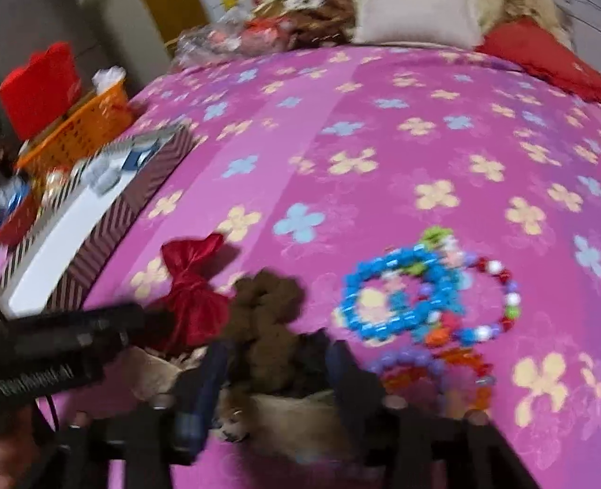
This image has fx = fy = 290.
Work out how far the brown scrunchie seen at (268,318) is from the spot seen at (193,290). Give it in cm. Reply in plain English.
Roughly 5.6 centimetres in a straight line.
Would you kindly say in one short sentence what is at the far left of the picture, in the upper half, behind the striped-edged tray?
It is an orange plastic basket with a red item in it.
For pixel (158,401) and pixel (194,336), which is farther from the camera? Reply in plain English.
The more distant is pixel (194,336).
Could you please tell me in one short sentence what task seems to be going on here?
The gripper seems to be picking up or sorting small accessories laid out on a bed.
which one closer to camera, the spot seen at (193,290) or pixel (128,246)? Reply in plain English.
The spot seen at (193,290) is closer.
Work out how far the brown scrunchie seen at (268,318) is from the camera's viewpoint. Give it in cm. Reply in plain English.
About 15.9 centimetres from the camera.
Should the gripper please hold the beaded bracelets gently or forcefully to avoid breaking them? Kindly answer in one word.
Gently
